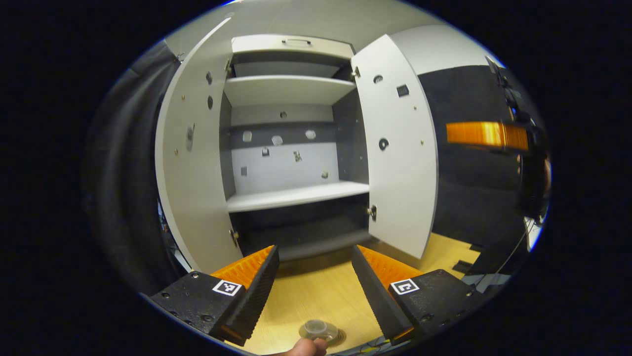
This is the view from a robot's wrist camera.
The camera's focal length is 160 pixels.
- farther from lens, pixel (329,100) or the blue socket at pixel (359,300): not in frame
